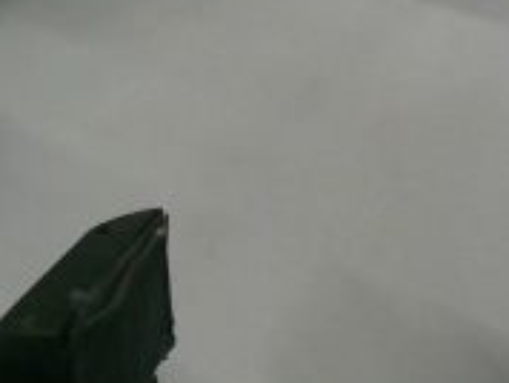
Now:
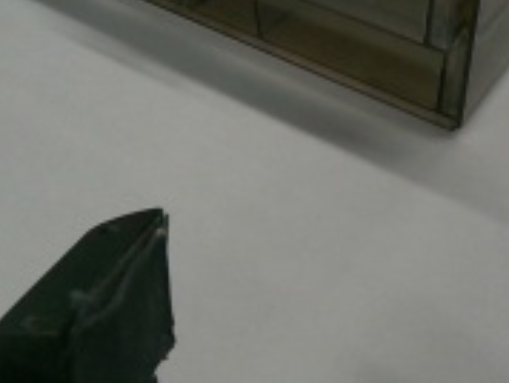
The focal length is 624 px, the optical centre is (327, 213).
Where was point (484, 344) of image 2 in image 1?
[505, 139]
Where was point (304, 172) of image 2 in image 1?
[310, 2]
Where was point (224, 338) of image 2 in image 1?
[241, 149]
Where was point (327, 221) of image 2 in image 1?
[337, 42]
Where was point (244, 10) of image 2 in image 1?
out of view
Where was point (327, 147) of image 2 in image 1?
out of view
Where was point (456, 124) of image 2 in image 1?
out of view
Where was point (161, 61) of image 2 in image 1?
out of view
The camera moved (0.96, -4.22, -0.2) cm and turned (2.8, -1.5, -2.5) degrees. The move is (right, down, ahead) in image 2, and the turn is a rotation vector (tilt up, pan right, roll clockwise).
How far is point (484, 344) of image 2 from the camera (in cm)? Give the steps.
Match in image 1: (505, 139)
Lens distortion: small
Corrected for the turn = (505, 139) rotated by (-2.8, 1.5, 2.5) degrees = (524, 178)
Shift in y = 178 - 344 = -166 px
Pixels from centre = 178 - 213 = -35 px
Depth = (focal length * move down - pixels from centre * move ahead) / shift = (624 * (-4.22) - (-35) * (-0.2)) / (-166) = (-2633.28 - 7) / (-166) = -2640.28 / (-166) = 15.9 cm
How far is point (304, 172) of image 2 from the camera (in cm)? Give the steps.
Match in image 1: (310, 2)
Lens distortion: small
Corrected for the turn = (310, 2) rotated by (-2.8, 1.5, 2.5) degrees = (335, 35)
Shift in y = 35 - 172 = -137 px
Pixels from centre = 35 - 213 = -178 px
Depth = (focal length * move down - pixels from centre * move ahead) / shift = (624 * (-4.22) - (-178) * (-0.2)) / (-137) = (-2633.28 - 35.6) / (-137) = -2668.88 / (-137) = 19.5 cm
